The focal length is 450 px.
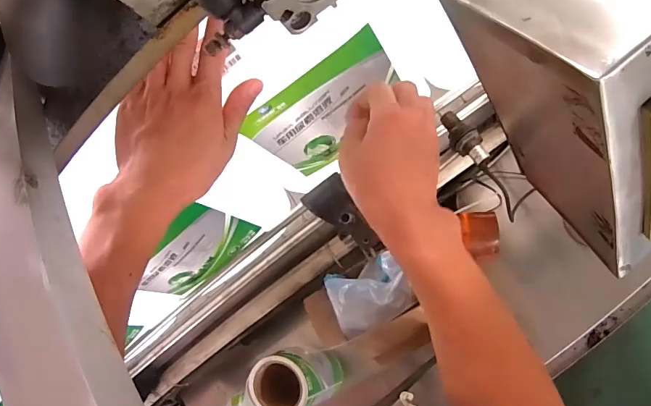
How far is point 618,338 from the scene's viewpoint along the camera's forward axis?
1.04 metres

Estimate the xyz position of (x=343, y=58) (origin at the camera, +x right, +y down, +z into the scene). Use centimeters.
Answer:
(1.5, -13.1, 38.9)

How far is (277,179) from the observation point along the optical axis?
655 mm

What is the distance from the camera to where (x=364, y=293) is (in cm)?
65.0

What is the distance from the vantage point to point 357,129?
0.38 m

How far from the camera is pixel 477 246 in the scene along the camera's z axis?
65.1 cm

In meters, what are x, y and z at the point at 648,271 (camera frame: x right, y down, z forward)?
(0.527, 0.101, 0.585)

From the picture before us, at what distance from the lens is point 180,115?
1.100 ft

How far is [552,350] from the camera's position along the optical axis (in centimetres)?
66.8

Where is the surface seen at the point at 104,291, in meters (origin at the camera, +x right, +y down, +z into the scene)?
(-0.157, 0.058, 0.282)

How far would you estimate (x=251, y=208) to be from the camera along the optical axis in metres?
0.55

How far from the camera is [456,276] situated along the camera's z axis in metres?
0.33
